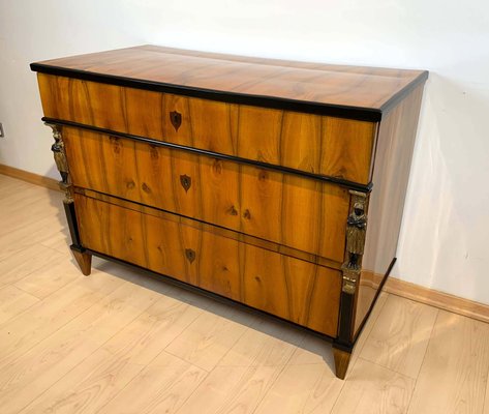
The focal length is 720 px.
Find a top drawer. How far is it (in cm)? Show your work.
Position in the image: (217, 126)
Opposite edges: (40, 92), (369, 154)
Size in the image = sqrt((369 - 40)^2 + (154 - 92)^2) = 335 px
Real size ≈ 101.5 cm
Distance = focal length * real size / size in the image = 720 * 101.5 / 335 = 218.1 cm
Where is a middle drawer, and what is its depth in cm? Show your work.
Position in the image: (212, 189)
Opposite edges: (65, 150), (344, 227)
Size in the image = sqrt((344 - 65)^2 + (227 - 150)^2) = 289 px
Real size ≈ 93.1 cm
Distance = focal length * real size / size in the image = 720 * 93.1 / 289 = 231.9 cm
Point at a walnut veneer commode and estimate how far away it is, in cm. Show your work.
Position in the image: (239, 176)
Opposite edges: (43, 120), (400, 223)
Size in the image = sqrt((400 - 43)^2 + (223 - 120)^2) = 372 px
Real size ≈ 119.0 cm
Distance = focal length * real size / size in the image = 720 * 119.0 / 372 = 230.3 cm
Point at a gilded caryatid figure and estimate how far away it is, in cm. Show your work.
Position in the image: (355, 242)
Opposite edges: (349, 293), (360, 193)
Size in the image = sqrt((360 - 349)^2 + (293 - 193)^2) = 101 px
Real size ≈ 29.5 cm
Distance = focal length * real size / size in the image = 720 * 29.5 / 101 = 210.3 cm
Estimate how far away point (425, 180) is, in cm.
257.6
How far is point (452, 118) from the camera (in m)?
2.45
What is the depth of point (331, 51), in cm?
254.4
